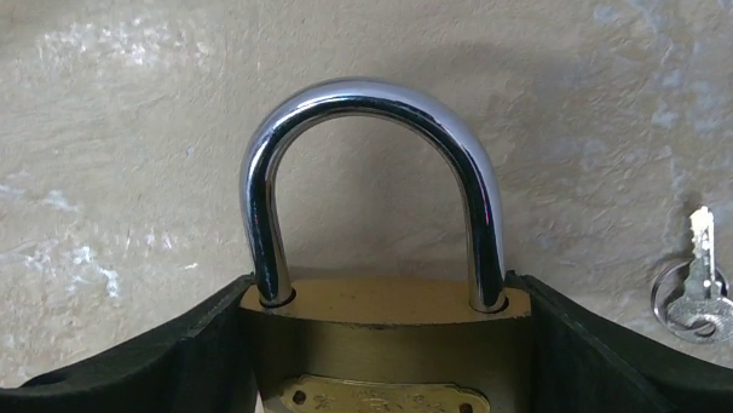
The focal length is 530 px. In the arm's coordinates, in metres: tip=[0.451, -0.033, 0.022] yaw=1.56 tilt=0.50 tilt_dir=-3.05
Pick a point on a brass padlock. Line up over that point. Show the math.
Brass padlock: pixel (393, 355)
Spot straight below the gripper: (389, 302)
Offset right in the image ≈ 0.004 m
Offset up in the image ≈ 0.008 m (measured parallel to the ground, though from here the point appears below the landing spot)
Image right, in the arm's axes = (cos(yaw), sin(yaw)) = (cos(1.56), sin(1.56)) = (0.011, 1.000)
Image up, in the arm's axes = (-sin(yaw), cos(yaw)) = (-1.000, 0.011)
Move = offset right × image right + offset up × image up = 0.004 × (0.011, 1.000) + 0.008 × (-1.000, 0.011) = (-0.008, 0.004) m
Goal = tip + move = (0.451, -0.033) + (-0.008, 0.004) = (0.443, -0.029) m
Distance to move = √((-0.008)² + 0.004²) = 0.009 m
Lined up already (within 0.02 m)? 0.009 < 0.02, so yes
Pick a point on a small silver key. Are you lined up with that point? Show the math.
Small silver key: pixel (703, 313)
Spot straight below the gripper: (389, 302)
Offset right in the image ≈ 0.093 m
Offset up in the image ≈ -0.007 m
Image right, in the arm's axes = (cos(yaw), sin(yaw)) = (cos(1.56), sin(1.56)) = (0.011, 1.000)
Image up, in the arm's axes = (-sin(yaw), cos(yaw)) = (-1.000, 0.011)
Move = offset right × image right + offset up × image up = 0.093 × (0.011, 1.000) + (-0.007) × (-1.000, 0.011) = (0.008, 0.093) m
Goal = tip + move = (0.451, -0.033) + (0.008, 0.093) = (0.459, 0.060) m
Distance to move = √(0.008² + 0.093²) = 0.093 m
Lined up (within 0.02 m)? 0.093 ≥ 0.02, so no
